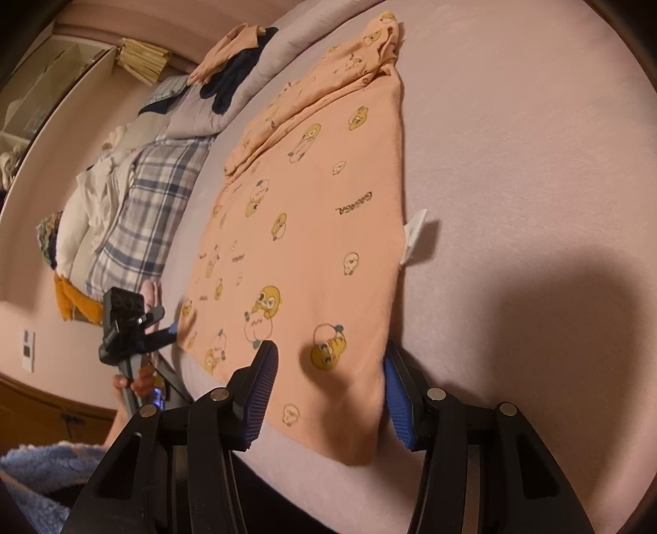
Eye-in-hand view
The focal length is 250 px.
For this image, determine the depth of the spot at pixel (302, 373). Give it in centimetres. Roughly 13.7 centimetres from the viewpoint.
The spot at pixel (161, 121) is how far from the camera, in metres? 0.863 metres, roughly.
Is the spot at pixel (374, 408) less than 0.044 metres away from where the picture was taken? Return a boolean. false
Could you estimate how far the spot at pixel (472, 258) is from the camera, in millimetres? It's about 94 millimetres away.
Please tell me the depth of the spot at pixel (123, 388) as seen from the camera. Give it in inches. Somewhere near 10.6 inches.
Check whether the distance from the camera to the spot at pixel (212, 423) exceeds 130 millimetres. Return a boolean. false
